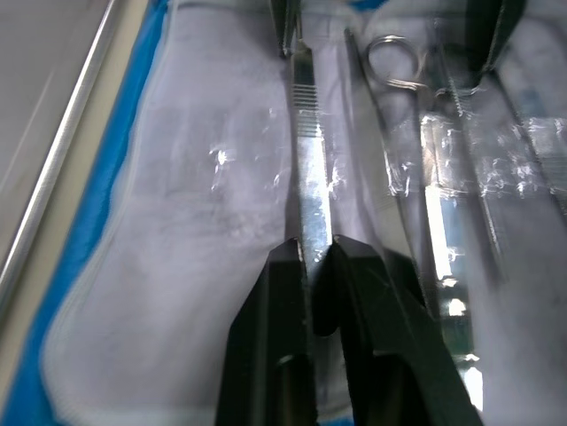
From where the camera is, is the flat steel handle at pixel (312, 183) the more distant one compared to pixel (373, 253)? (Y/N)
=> Y
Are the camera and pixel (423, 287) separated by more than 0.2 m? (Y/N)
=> N
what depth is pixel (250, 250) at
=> ~10.7 cm
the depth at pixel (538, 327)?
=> ~9.5 cm
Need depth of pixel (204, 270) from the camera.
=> ~10.5 cm
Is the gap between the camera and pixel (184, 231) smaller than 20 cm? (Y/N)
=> Y
